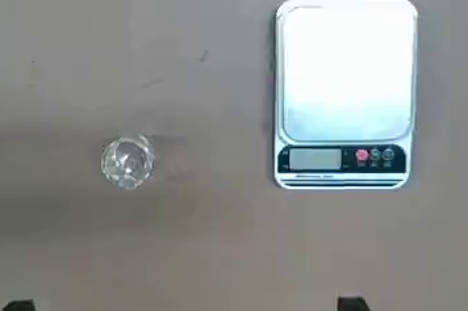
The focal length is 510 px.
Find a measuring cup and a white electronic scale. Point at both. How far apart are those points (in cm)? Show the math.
Measuring cup: pixel (126, 162), depth ≈ 56.9 cm
White electronic scale: pixel (347, 76), depth ≈ 52.5 cm
Offset in the image plane ≈ 25.3 cm
Depth offset = 56.9 - 52.5 = 4.4 cm
Straight-line distance = sqrt(offset in the image plane^2 + depth offset^2) = sqrt(25.3^2 + 4.4^2) = 25.7 cm
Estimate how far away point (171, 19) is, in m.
0.549
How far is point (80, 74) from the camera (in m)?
0.557
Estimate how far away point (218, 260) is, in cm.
58.3
